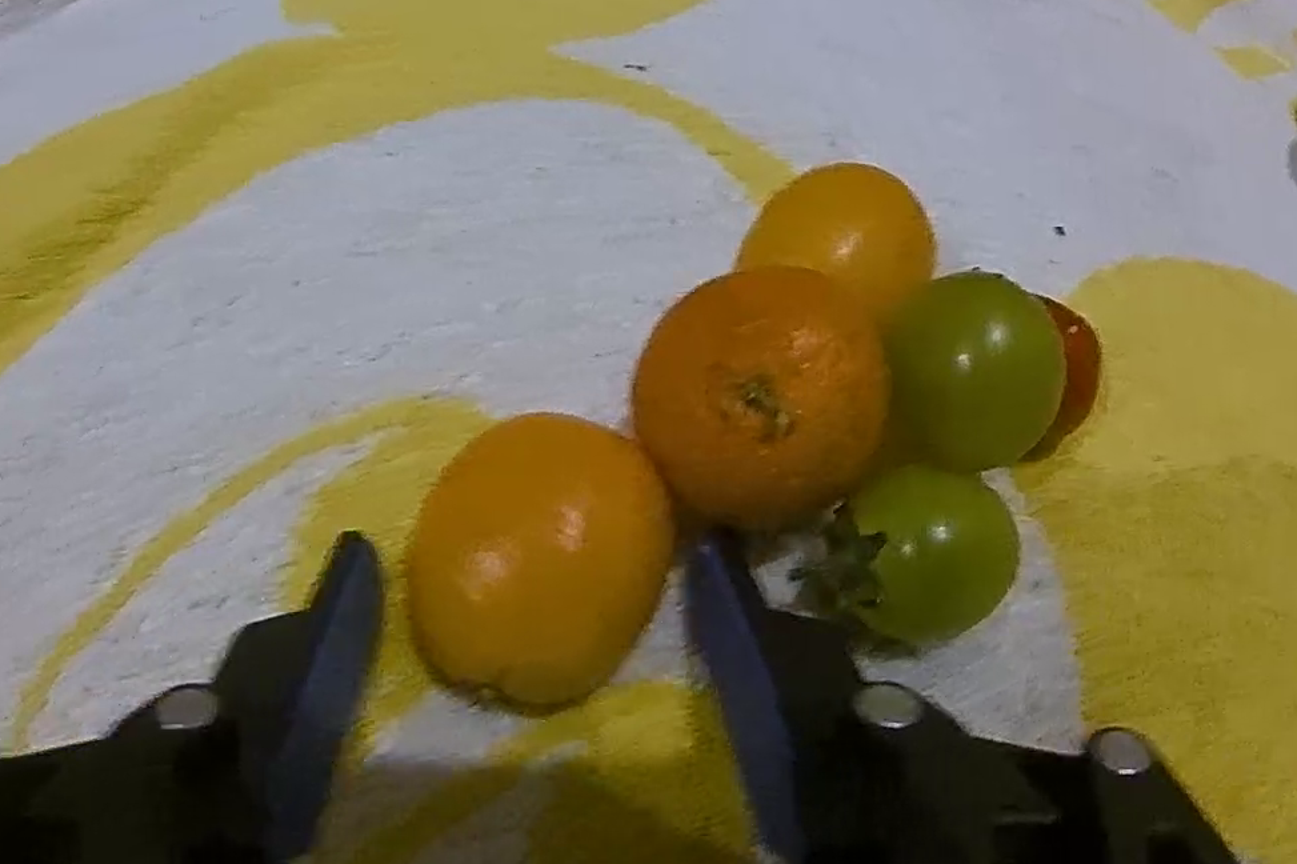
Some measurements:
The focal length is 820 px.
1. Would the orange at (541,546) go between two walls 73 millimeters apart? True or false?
True
